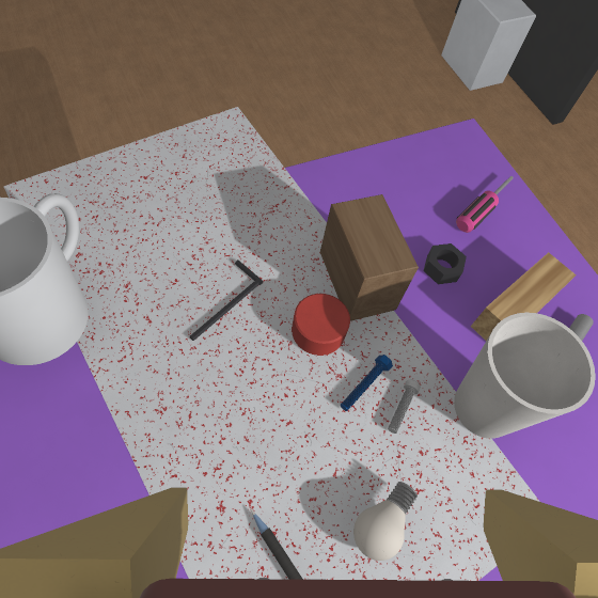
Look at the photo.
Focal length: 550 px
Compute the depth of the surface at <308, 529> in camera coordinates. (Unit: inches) 15.3 in
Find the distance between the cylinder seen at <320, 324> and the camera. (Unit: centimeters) 44.2 cm
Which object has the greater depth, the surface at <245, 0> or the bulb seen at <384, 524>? the surface at <245, 0>
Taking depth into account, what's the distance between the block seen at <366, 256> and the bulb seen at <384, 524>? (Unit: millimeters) 192 mm
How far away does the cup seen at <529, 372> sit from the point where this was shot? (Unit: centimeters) 42.4 cm
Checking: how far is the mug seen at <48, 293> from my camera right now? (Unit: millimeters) 375 mm
